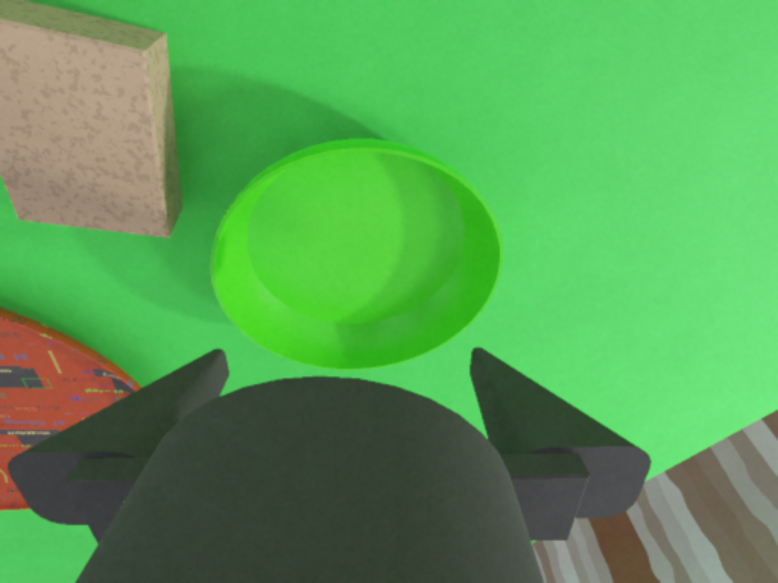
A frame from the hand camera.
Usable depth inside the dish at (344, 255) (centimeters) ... 2
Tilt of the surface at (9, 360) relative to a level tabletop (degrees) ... 0
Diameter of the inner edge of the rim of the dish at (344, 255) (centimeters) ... 10
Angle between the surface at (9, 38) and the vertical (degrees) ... 90
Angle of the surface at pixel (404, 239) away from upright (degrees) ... 90
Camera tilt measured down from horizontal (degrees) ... 46
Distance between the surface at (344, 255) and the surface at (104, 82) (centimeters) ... 9
